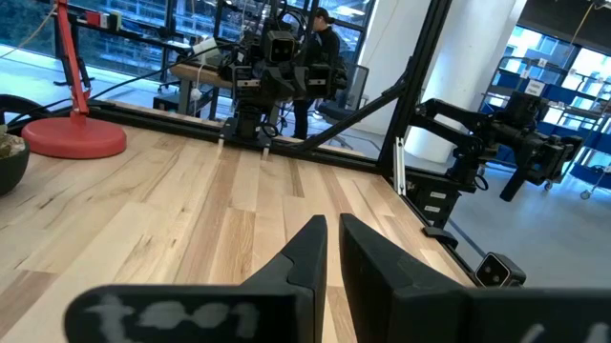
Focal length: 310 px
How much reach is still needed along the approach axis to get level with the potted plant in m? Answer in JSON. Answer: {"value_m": 0.249}
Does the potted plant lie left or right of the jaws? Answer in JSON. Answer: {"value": "left"}
